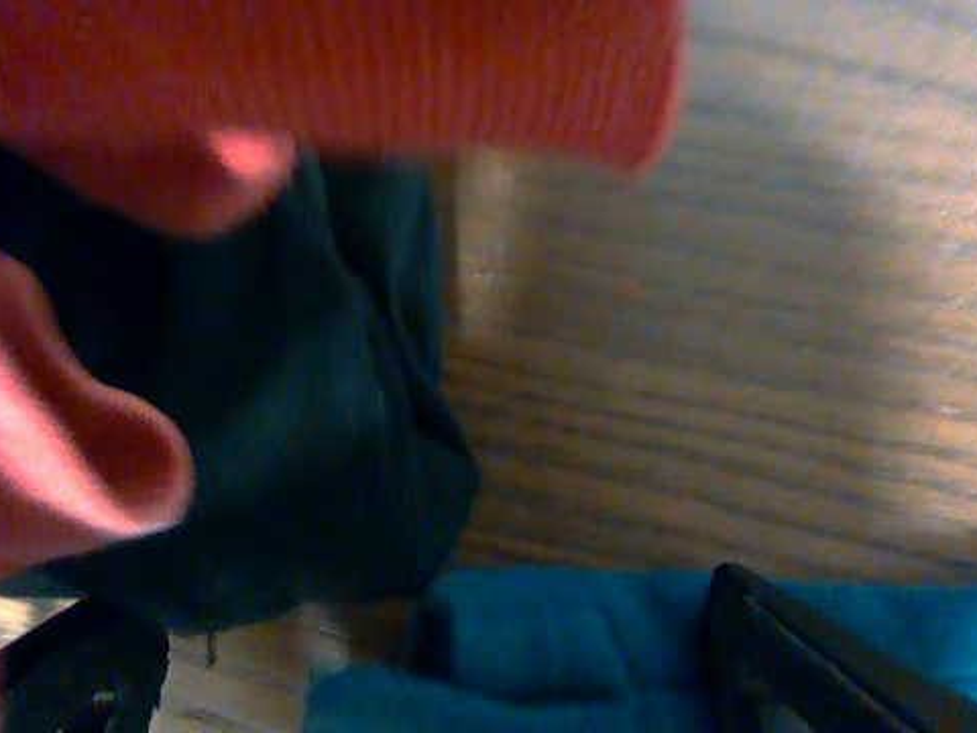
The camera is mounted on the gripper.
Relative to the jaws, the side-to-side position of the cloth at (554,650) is 2 cm to the right.
